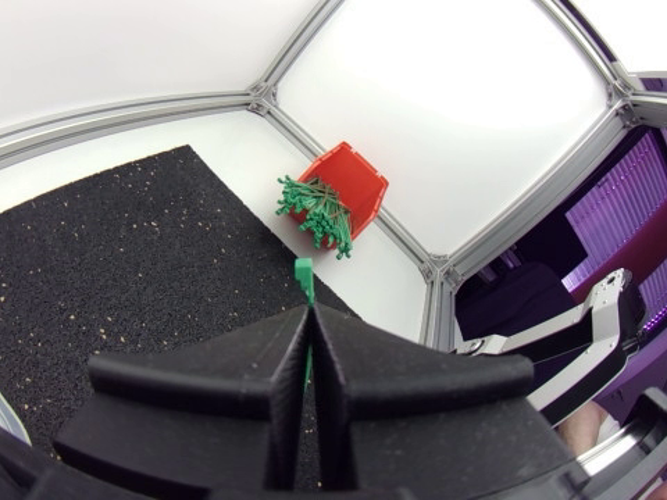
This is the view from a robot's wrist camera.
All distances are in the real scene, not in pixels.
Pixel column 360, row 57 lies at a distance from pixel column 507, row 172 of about 47.9 centimetres.
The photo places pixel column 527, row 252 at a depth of 172.3 centimetres.
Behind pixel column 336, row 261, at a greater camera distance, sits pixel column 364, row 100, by 12.7 centimetres.
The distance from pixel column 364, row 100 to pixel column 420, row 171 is 23.3 centimetres.
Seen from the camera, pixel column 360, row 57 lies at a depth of 68.8 centimetres.
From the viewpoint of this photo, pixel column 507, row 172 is 70.8 centimetres away.
